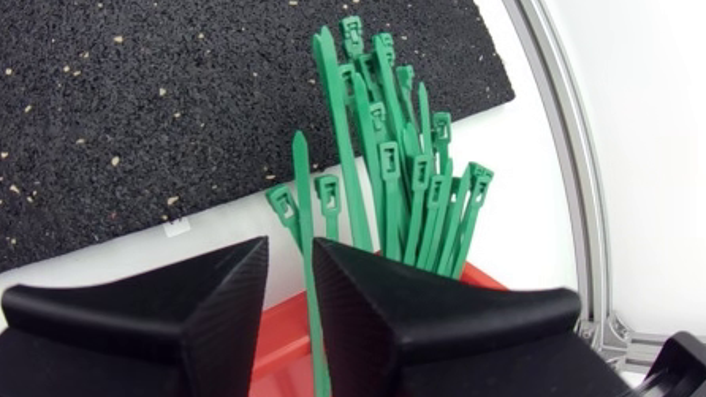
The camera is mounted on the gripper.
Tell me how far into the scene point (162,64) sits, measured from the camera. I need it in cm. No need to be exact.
about 17 centimetres
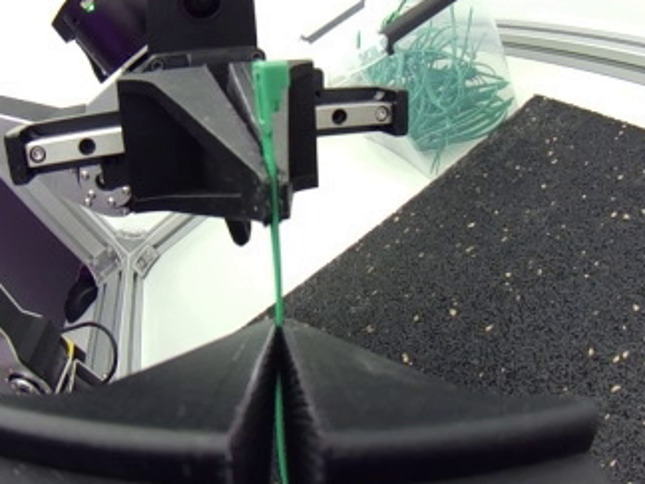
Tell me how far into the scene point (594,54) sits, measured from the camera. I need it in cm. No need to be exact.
about 43 centimetres
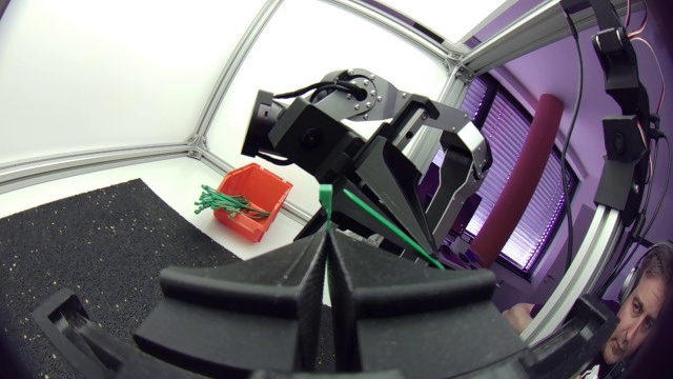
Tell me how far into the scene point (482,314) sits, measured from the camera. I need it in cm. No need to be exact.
about 4 centimetres
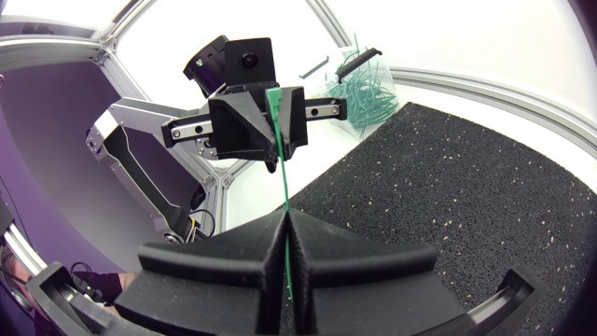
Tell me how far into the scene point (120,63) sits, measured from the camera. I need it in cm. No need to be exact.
about 55 centimetres
